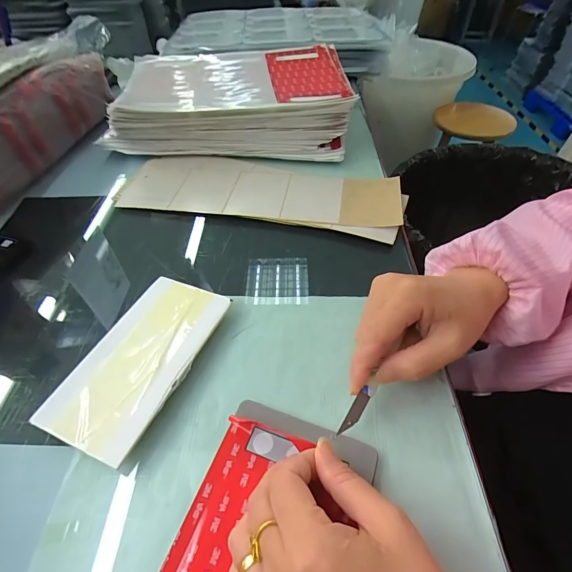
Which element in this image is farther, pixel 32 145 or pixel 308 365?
pixel 32 145

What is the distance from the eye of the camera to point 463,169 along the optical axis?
2.961 ft

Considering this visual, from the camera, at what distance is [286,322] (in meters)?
0.309

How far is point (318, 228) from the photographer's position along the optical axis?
15.00 inches

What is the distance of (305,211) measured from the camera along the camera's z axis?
394 millimetres

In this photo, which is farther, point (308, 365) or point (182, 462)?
point (308, 365)

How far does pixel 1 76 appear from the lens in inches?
16.49

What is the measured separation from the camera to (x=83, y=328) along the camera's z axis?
4.315 feet

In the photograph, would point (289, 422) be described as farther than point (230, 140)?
No

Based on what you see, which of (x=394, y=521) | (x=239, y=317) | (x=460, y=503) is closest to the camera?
(x=394, y=521)

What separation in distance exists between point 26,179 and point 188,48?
1.256 ft

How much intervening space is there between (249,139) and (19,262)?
313 millimetres

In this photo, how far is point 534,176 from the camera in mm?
893

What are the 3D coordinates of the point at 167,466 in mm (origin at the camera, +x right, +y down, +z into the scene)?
(-81, 123, 234)

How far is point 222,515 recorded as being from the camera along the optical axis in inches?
8.16

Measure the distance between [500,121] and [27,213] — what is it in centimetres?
161.5

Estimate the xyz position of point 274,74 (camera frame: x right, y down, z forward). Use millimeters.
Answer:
(-16, -315, 514)

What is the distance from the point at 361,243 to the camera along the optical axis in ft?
1.210

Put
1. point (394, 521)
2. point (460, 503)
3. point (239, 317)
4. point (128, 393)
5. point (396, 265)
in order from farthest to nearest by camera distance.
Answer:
point (396, 265) → point (239, 317) → point (128, 393) → point (460, 503) → point (394, 521)

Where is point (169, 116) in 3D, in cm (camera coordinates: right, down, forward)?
(-14.6, -21.2, 43.1)

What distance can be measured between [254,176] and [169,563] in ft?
1.284

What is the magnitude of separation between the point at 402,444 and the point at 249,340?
14.1 centimetres

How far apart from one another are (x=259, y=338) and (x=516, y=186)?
934 mm
